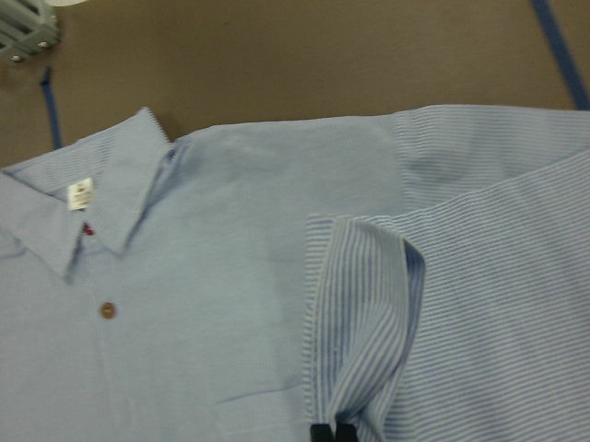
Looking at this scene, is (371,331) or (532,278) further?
(532,278)

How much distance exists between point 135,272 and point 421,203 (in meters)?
0.225

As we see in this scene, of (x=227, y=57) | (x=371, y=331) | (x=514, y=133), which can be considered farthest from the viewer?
(x=227, y=57)

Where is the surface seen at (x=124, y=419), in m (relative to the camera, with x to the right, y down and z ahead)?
(-0.131, 0.153, 0.325)

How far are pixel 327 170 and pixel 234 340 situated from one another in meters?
0.139

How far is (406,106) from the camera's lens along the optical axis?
0.296 metres

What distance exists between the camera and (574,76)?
0.268m

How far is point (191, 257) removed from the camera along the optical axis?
0.328m

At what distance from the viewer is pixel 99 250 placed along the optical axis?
13.91 inches

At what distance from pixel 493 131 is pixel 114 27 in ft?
1.078

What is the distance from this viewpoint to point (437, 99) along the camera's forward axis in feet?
0.953

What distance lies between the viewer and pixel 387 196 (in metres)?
0.286

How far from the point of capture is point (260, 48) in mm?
336

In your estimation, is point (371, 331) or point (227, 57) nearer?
point (371, 331)

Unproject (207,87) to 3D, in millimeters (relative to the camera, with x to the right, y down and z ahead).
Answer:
(-72, -108, 346)

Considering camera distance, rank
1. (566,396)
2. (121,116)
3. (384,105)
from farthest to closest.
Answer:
1. (121,116)
2. (384,105)
3. (566,396)

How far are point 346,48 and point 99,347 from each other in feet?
0.989

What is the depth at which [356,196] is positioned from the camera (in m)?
0.293

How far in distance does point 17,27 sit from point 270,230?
0.938ft

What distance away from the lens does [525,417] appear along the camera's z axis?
0.254m

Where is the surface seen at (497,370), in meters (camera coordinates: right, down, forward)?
(0.122, 0.092, 0.259)

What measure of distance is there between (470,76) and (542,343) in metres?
0.176

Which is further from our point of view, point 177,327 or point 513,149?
point 177,327
